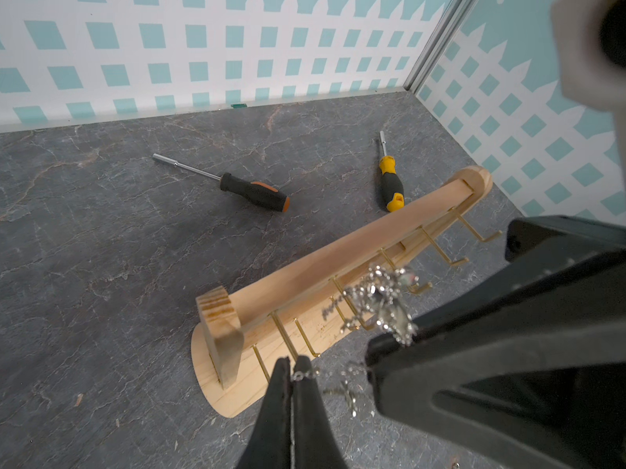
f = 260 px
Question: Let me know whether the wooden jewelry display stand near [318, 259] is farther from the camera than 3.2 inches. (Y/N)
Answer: Y

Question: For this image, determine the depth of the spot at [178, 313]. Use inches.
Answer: 10.7 inches

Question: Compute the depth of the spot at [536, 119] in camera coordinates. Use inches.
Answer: 21.5 inches

